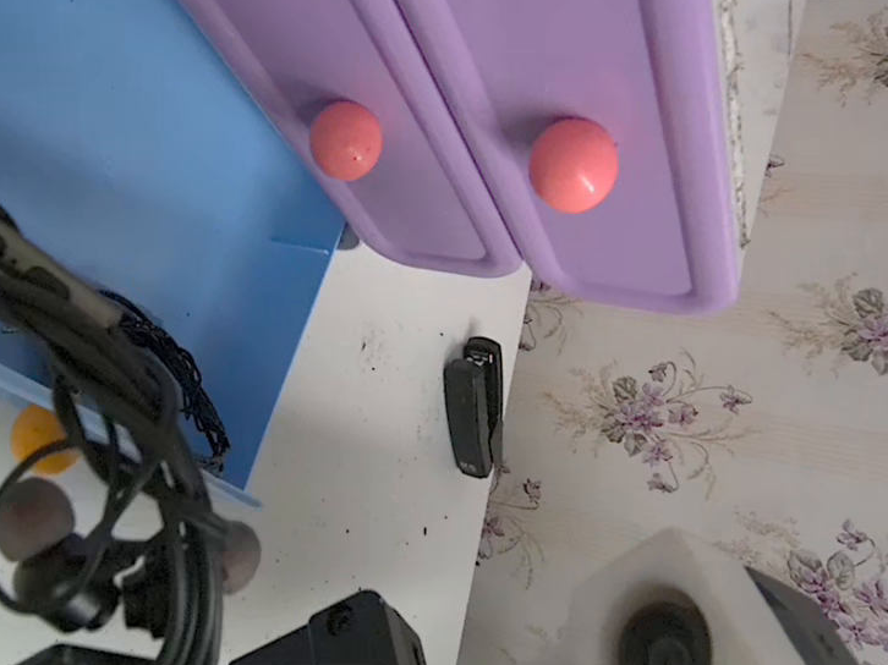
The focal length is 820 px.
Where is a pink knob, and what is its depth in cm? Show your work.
Pixel: (574, 160)
Edges: (543, 135), (605, 197)
Apparent size = sqrt((605 - 543)^2 + (197 - 135)^2) = 88 px
Actual size: about 2.3 cm
Depth = focal length * actual size / apparent size = 820 * 2.3 / 88 = 21.4 cm
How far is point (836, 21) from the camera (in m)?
0.777
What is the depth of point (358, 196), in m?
0.317
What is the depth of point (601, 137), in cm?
22.2
